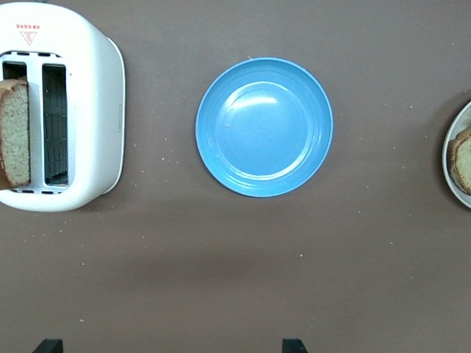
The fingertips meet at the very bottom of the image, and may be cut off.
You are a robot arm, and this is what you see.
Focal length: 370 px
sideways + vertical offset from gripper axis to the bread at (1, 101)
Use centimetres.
16.6 cm to the left and 14.2 cm up
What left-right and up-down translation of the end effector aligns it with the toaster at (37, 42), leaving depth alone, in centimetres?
15.3 cm to the left and 21.1 cm up
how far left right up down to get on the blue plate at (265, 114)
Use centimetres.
11.0 cm to the right and 16.4 cm up
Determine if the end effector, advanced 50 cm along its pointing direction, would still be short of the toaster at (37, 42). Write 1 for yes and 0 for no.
0
